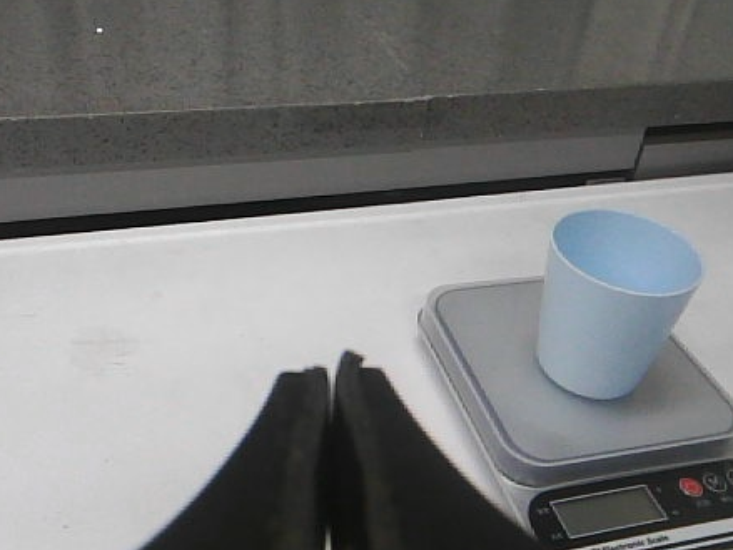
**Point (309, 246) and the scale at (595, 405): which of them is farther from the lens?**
point (309, 246)

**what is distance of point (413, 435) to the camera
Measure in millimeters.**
97

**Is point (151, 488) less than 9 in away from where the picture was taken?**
no

